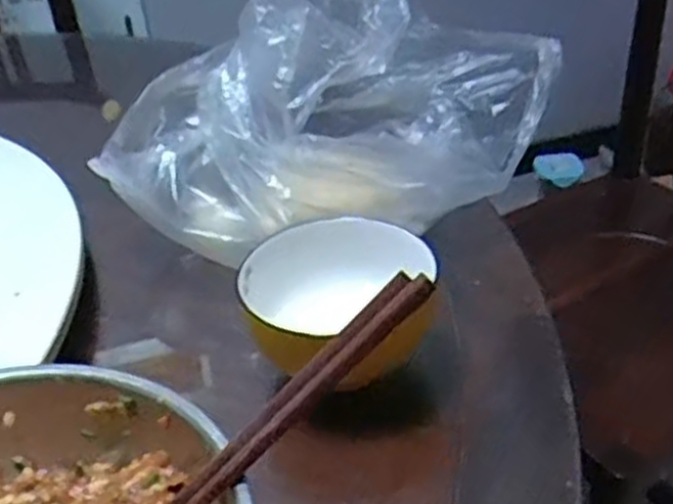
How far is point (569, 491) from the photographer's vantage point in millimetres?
414

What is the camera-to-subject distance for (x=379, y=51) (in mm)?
516

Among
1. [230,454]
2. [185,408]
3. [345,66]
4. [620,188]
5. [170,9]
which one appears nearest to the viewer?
[230,454]

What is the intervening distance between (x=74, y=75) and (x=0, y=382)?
45.68 inches

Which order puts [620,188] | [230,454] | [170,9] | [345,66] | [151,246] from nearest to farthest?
[230,454] < [345,66] < [151,246] < [620,188] < [170,9]

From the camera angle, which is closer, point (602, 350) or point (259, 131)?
point (259, 131)

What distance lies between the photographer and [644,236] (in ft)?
3.902

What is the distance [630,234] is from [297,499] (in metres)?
0.901

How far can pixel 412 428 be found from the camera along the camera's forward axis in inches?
17.82

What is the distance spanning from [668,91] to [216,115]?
163.4 cm

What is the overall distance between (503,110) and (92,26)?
3.829ft

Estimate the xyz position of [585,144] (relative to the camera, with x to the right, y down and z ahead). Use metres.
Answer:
(0.739, -0.318, 2.440)

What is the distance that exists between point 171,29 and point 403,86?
99.4 cm

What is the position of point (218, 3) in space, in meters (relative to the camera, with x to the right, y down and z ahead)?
(-0.212, -0.446, 1.510)

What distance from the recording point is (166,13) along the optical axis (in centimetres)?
157.2

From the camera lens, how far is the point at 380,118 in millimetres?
719

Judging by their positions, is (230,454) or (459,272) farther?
(459,272)

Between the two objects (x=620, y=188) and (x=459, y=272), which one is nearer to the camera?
(x=459, y=272)

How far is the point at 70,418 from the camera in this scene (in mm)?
400

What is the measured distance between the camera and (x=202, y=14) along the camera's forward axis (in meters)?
1.546

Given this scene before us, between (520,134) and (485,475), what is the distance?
0.298m

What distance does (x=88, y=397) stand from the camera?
393 mm

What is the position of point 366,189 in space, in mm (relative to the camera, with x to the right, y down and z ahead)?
(20, -41, 547)
